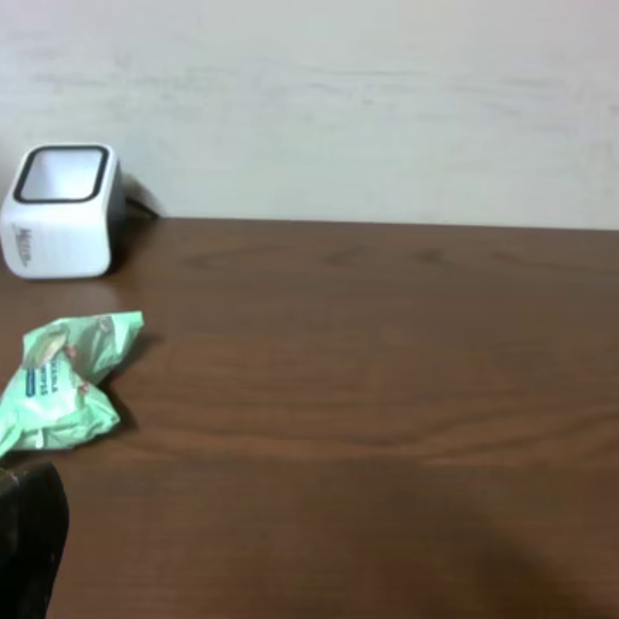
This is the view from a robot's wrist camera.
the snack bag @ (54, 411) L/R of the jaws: Left.
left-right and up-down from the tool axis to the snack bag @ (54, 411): 0.157 m left, then 0.106 m down.
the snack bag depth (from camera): 0.302 m.
